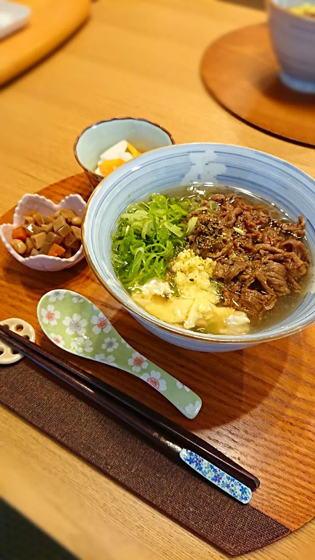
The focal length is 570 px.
Prompt: Compare the white ceramic bowl in background near (113, 135) with the ceramic soup spoon: which one is closer to the camera?
(A) the ceramic soup spoon
(B) the white ceramic bowl in background
Response: (A) the ceramic soup spoon

Prompt: need width of the sliced beef topping near (250, 252)
(A) 4.8 inches
(B) 10.6 inches
(C) 3.2 inches
(D) 7.2 inches
Response: (C) 3.2 inches

Prompt: What's the biggest dimension of the white ceramic bowl in background near (113, 135)?
(A) 2.0 inches
(B) 1.2 inches
(C) 3.2 inches
(D) 5.2 inches
Response: (C) 3.2 inches

Prompt: i need the depth for the sliced beef topping near (250, 252)
(A) 34.1 inches
(B) 15.5 inches
Response: (B) 15.5 inches

Prompt: Using depth, how far is the sliced beef topping near (250, 252) from the ceramic soup spoon near (105, 344)?
(A) 7.5 inches
(B) 4.7 inches
(C) 2.9 inches
(D) 12.1 inches
Response: (B) 4.7 inches

